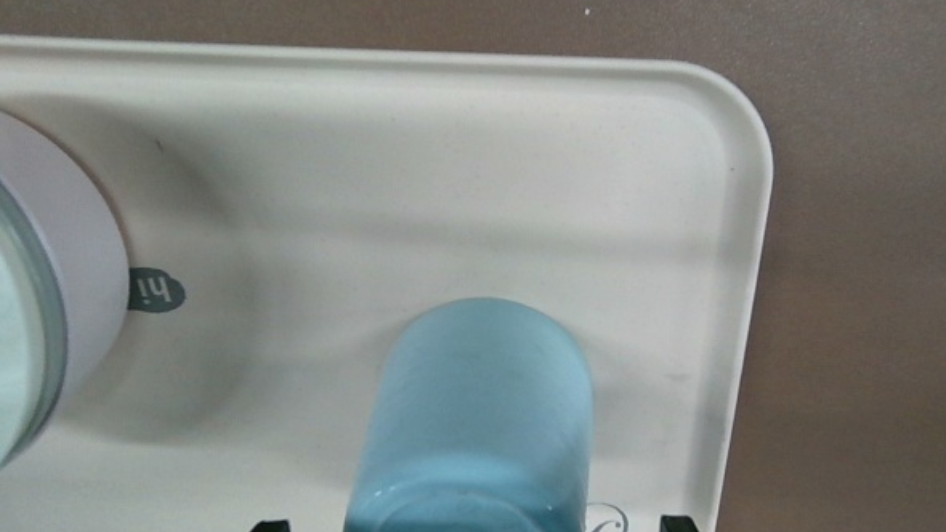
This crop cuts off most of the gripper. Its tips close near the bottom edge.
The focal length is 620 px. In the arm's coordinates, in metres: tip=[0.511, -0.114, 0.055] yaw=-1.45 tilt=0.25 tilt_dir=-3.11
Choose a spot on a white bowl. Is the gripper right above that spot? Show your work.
White bowl: at (61, 247)
Going straight down, the gripper lands at: (479, 530)
Offset right in the image ≈ -0.110 m
Offset up in the image ≈ 0.073 m
Image right, in the arm's axes = (cos(yaw), sin(yaw)) = (cos(-1.45), sin(-1.45)) = (0.121, -0.993)
Image up, in the arm's axes = (-sin(yaw), cos(yaw)) = (0.993, 0.121)
Move = offset right · image right + offset up · image up = -0.110 · (0.121, -0.993) + 0.073 · (0.993, 0.121) = (0.059, 0.118) m
Target = tip + move = (0.511, -0.114) + (0.059, 0.118) = (0.570, 0.004) m
Distance to move = √(0.059² + 0.118²) = 0.132 m
Lined up (within 0.02 m)? 0.132 ≥ 0.02, so no
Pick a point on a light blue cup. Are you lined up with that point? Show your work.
Light blue cup: at (465, 516)
Going straight down, the gripper lands at: (479, 530)
Offset right in the image ≈ 0.001 m
Offset up in the image ≈ 0.026 m
Image right, in the arm's axes = (cos(yaw), sin(yaw)) = (cos(-1.45), sin(-1.45)) = (0.121, -0.993)
Image up, in the arm's axes = (-sin(yaw), cos(yaw)) = (0.993, 0.121)
Move = offset right · image right + offset up · image up = 0.001 · (0.121, -0.993) + 0.026 · (0.993, 0.121) = (0.026, 0.002) m
Target = tip + move = (0.511, -0.114) + (0.026, 0.002) = (0.537, -0.112) m
Distance to move = √(0.026² + 0.002²) = 0.026 m
Lined up (within 0.02 m)? 0.026 ≥ 0.02, so no
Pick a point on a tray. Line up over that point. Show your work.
Tray: at (308, 196)
Going straight down, the gripper lands at: (479, 530)
Offset right in the image ≈ -0.056 m
Offset up in the image ≈ 0.078 m
Image right, in the arm's axes = (cos(yaw), sin(yaw)) = (cos(-1.45), sin(-1.45)) = (0.121, -0.993)
Image up, in the arm's axes = (-sin(yaw), cos(yaw)) = (0.993, 0.121)
Move = offset right · image right + offset up · image up = -0.056 · (0.121, -0.993) + 0.078 · (0.993, 0.121) = (0.071, 0.065) m
Target = tip + move = (0.511, -0.114) + (0.071, 0.065) = (0.582, -0.049) m
Distance to move = √(0.071² + 0.065²) = 0.096 m
Lined up to begin with (within 0.02 m)? 0.096 ≥ 0.02, so no
